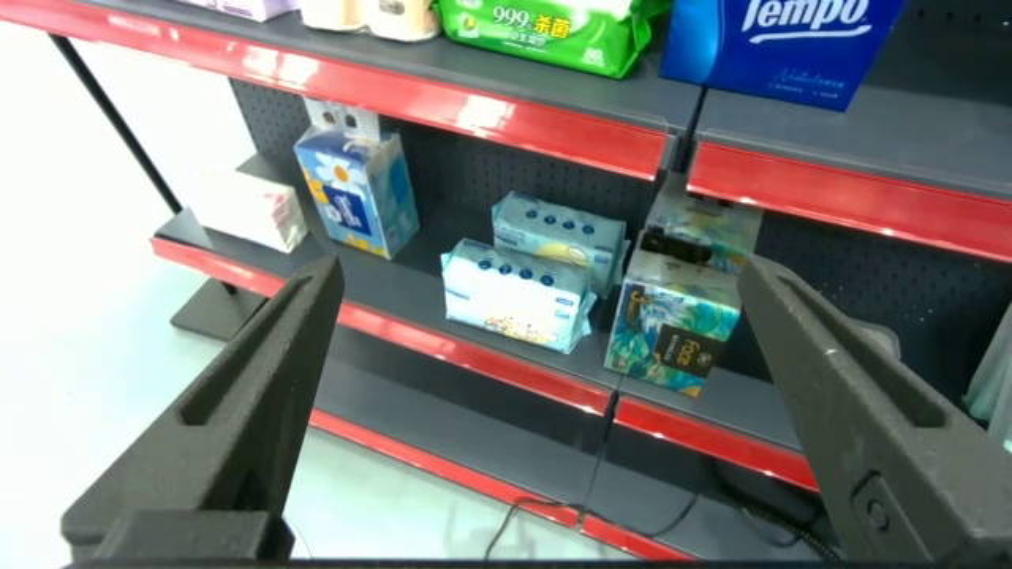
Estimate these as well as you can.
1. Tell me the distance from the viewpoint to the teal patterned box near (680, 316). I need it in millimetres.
That's 593 millimeters.
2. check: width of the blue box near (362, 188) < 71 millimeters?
no
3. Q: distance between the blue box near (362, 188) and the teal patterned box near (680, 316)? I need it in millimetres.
Roughly 476 millimeters.
